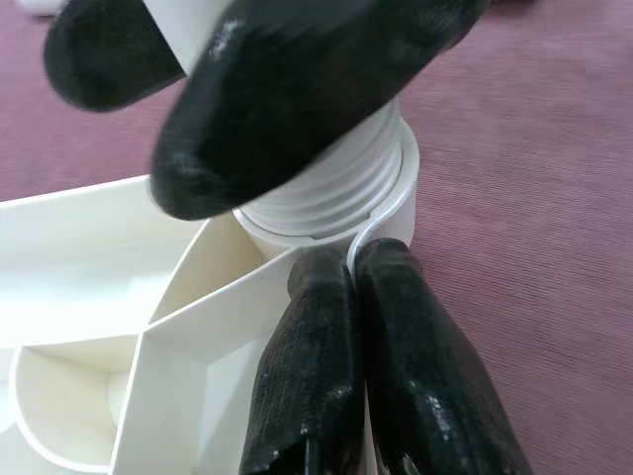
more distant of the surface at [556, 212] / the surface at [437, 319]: surface at [556, 212]
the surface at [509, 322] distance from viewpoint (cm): 16.3
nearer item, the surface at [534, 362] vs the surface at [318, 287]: surface at [318, 287]
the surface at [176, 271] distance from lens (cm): 13.3
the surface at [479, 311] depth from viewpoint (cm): 16.8
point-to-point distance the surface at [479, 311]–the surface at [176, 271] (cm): 12.1
